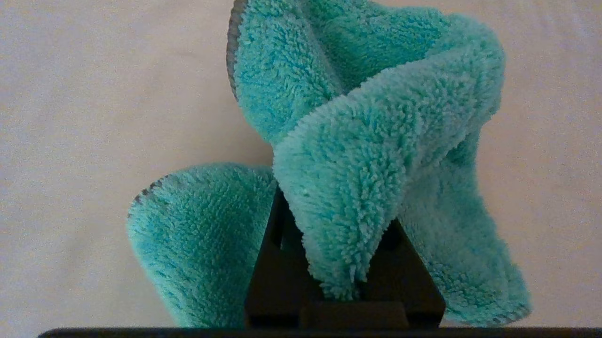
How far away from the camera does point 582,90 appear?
20.5 cm

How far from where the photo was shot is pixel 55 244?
13.3cm

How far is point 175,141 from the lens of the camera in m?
0.140

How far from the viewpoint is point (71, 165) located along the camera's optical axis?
13.4 centimetres

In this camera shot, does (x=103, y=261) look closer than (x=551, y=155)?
Yes

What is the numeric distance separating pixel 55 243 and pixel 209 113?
0.294 ft

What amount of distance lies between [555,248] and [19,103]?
270mm

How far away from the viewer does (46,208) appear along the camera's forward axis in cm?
13.5

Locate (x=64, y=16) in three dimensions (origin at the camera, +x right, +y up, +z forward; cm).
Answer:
(-12.8, 8.3, 16.0)

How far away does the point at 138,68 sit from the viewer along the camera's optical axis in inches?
6.05

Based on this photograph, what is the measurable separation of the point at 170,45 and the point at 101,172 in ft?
0.251

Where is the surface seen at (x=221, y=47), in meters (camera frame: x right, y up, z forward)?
(-0.046, 0.070, 0.169)

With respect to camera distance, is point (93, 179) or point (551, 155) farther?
point (551, 155)

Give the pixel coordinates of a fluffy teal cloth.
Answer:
[376,141]

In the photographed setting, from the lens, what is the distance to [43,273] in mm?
129

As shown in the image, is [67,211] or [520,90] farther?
[520,90]

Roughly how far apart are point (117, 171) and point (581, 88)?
0.954ft

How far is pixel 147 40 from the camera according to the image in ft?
0.532
